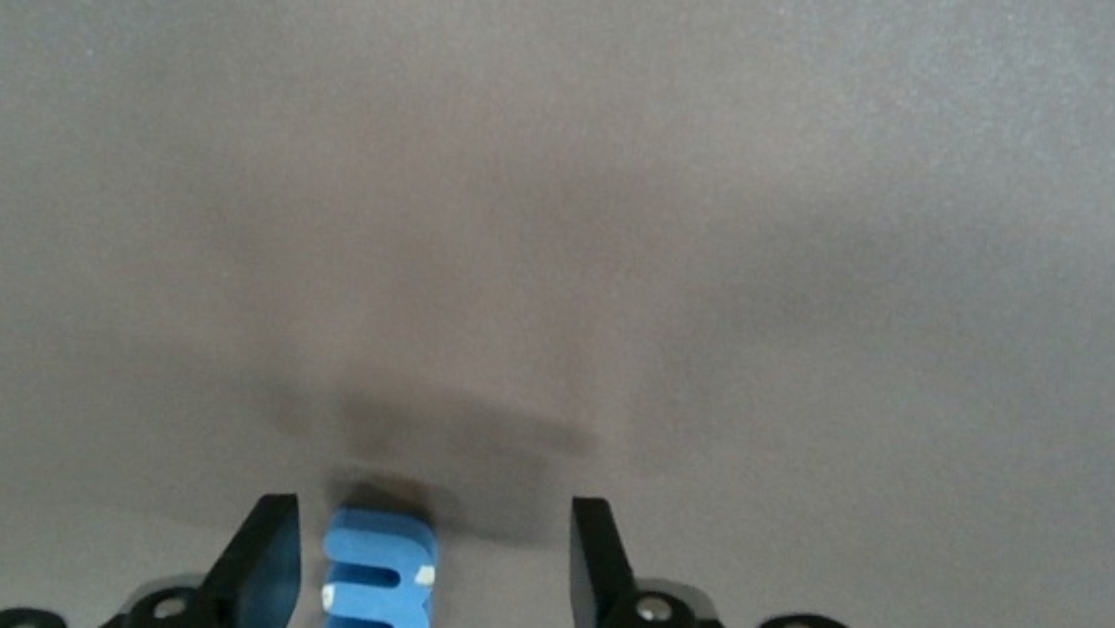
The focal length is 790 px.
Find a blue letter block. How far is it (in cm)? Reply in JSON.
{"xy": [382, 553], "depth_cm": 16.4}
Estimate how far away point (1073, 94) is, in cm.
14.1
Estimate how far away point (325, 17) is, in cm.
14.4
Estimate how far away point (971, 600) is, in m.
0.169
